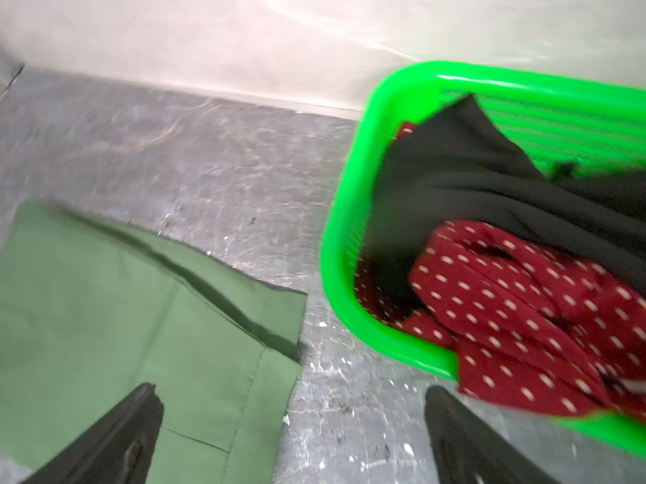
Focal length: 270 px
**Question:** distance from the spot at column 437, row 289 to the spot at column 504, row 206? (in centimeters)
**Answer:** 7.8

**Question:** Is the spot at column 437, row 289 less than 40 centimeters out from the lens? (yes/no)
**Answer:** yes

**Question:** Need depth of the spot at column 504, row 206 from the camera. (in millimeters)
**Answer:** 206

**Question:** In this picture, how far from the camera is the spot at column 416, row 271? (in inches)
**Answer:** 7.7

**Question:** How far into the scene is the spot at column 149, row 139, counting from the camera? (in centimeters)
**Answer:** 36.7

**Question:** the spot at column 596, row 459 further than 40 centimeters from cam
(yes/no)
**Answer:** no

